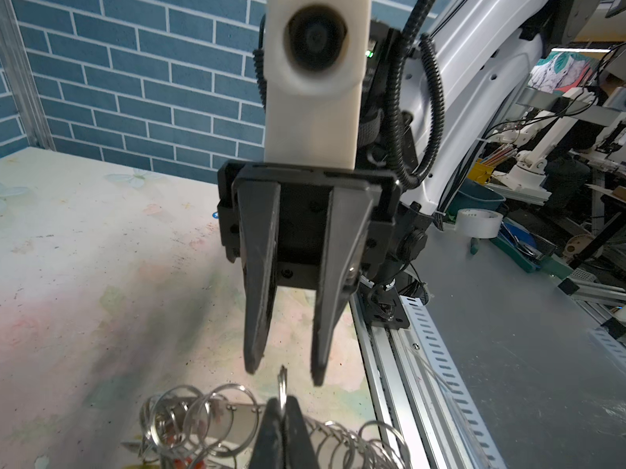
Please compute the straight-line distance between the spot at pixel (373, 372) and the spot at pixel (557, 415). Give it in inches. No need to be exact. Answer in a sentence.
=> Measured in 3D, the distance from the spot at pixel (373, 372) to the spot at pixel (557, 415) is 10 in.
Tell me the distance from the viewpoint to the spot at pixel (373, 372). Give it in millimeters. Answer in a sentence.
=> The spot at pixel (373, 372) is at a depth of 342 mm.
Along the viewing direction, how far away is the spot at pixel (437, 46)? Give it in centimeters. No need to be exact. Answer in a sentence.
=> Looking through the camera, the spot at pixel (437, 46) is about 26 cm away.
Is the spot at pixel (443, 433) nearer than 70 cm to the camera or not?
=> yes
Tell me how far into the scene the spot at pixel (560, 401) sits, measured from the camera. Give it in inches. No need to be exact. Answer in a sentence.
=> Measured from the camera, the spot at pixel (560, 401) is 15 in away.
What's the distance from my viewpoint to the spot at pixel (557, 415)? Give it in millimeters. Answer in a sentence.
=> Relative to the camera, the spot at pixel (557, 415) sits at a depth of 370 mm.
